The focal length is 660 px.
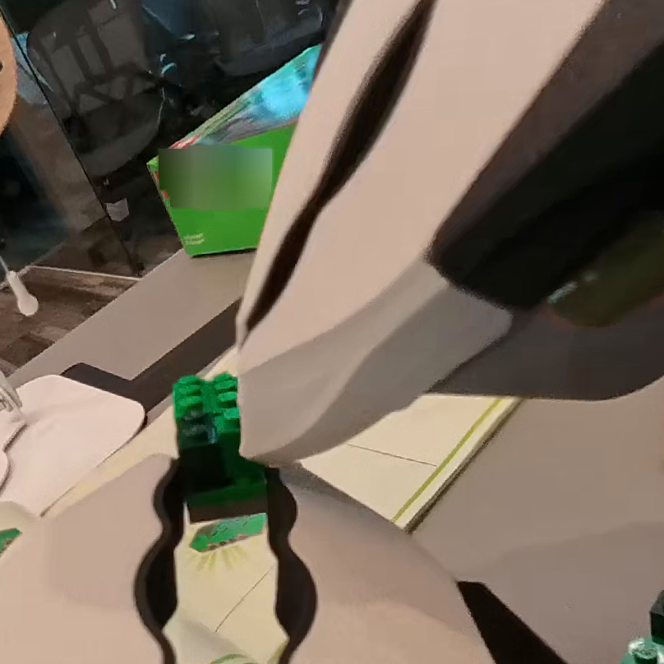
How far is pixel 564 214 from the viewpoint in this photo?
7.4 cm

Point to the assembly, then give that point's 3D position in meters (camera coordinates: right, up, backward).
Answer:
[206, 432], at (-0.024, -0.020, -0.122)

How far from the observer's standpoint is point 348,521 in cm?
10.4

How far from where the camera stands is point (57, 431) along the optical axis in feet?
1.249

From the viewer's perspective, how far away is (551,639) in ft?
0.587

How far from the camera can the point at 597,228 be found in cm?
7.6

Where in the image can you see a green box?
[219, 202]
